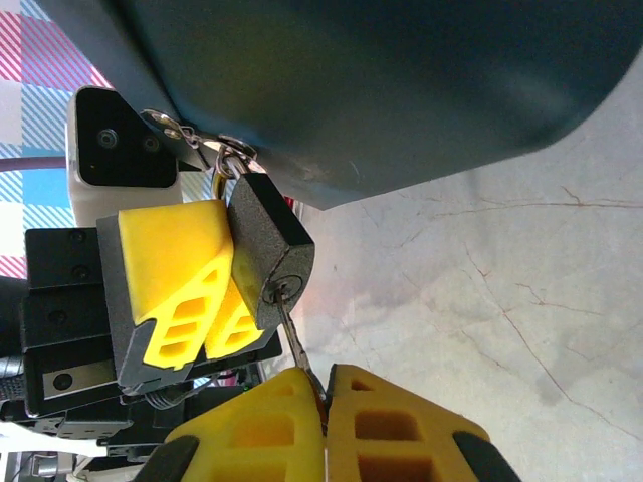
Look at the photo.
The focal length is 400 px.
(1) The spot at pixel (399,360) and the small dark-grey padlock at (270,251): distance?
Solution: approx. 11.2 cm
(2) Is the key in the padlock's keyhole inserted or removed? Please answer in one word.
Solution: Inserted
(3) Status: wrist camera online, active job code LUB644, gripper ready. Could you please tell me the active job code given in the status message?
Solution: The active job code is LUB644.
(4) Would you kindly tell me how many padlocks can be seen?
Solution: There is one padlock in view.
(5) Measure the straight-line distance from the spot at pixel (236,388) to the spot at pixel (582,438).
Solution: approx. 39.9 cm
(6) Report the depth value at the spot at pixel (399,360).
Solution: approx. 18.0 cm
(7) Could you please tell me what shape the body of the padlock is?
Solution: The padlock's body is a rectangular block.
